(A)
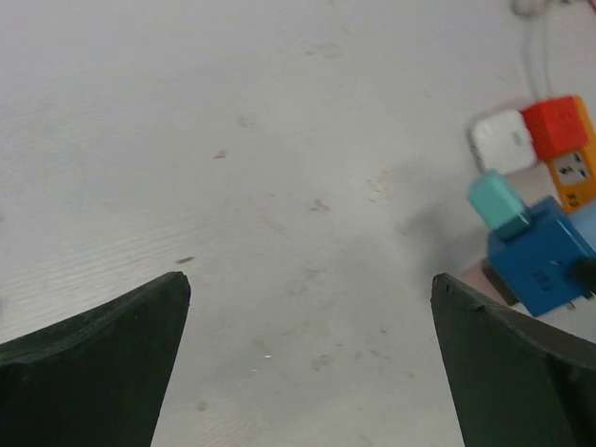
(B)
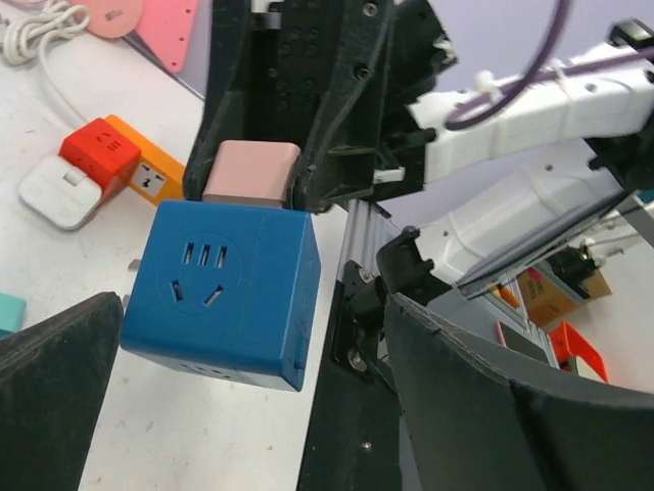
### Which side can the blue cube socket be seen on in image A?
right

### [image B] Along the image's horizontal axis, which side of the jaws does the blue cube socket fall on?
left

